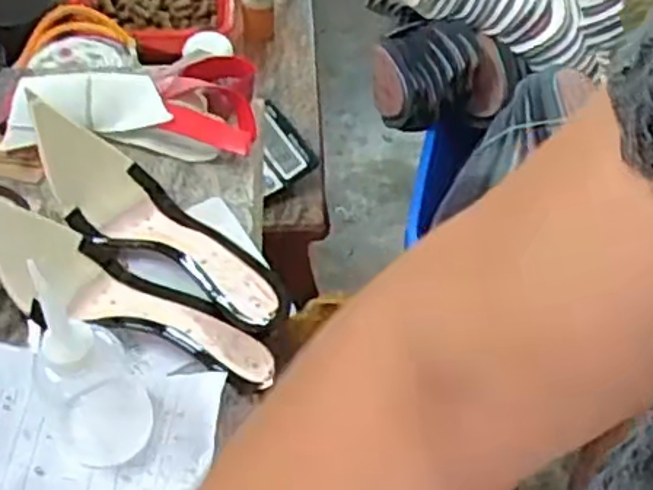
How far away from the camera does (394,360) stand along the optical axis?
0.282m

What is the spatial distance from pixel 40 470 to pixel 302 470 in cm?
33.4

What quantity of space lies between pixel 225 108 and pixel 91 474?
13.34 inches

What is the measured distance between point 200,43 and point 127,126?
424mm

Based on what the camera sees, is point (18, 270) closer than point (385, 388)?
No

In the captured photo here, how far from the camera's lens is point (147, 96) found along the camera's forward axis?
0.716 metres

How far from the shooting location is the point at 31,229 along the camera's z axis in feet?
1.905

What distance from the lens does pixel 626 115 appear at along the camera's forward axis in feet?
0.692

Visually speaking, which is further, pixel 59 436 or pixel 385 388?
pixel 59 436

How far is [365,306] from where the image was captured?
0.970 feet

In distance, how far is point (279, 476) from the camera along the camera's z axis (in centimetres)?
28.4

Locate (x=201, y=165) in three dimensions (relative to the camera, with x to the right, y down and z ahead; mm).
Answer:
(-106, -67, 708)

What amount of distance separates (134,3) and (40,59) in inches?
11.33

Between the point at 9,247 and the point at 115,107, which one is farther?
the point at 115,107

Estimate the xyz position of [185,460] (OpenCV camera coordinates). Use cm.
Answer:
(-9.1, 13.9, 54.0)

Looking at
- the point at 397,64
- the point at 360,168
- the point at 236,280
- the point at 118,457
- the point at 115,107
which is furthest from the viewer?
the point at 360,168

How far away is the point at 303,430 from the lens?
287mm

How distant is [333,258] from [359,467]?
1249 millimetres

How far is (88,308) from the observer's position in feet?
1.991

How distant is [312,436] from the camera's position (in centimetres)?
28.5

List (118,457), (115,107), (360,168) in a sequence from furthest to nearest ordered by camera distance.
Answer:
(360,168)
(115,107)
(118,457)

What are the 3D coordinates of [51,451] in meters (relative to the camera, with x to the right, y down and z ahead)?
(-0.184, 0.138, 0.560)

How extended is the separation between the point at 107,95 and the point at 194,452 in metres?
0.336
